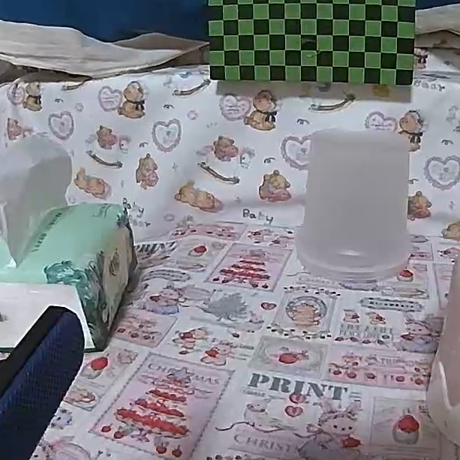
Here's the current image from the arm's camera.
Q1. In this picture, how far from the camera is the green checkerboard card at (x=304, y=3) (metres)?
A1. ~0.36 metres.

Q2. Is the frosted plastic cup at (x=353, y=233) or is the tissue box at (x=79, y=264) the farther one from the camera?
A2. The frosted plastic cup.

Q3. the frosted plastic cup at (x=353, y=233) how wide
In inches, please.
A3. ~3 inches.

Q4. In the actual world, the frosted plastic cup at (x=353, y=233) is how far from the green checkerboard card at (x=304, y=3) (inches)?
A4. ~8 inches.

